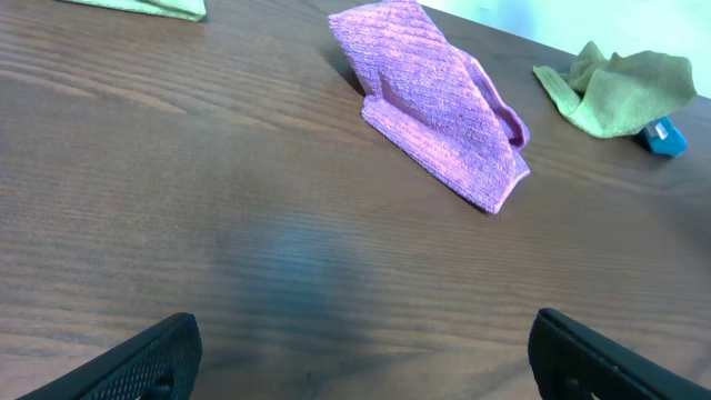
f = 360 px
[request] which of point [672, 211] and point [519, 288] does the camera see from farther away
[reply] Point [672, 211]
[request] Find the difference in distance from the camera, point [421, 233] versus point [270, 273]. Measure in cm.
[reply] 6.1 cm
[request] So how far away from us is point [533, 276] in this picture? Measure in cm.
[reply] 30.4 cm
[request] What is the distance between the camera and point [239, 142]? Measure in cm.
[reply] 28.6 cm
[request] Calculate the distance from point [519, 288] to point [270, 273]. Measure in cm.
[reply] 19.7 cm
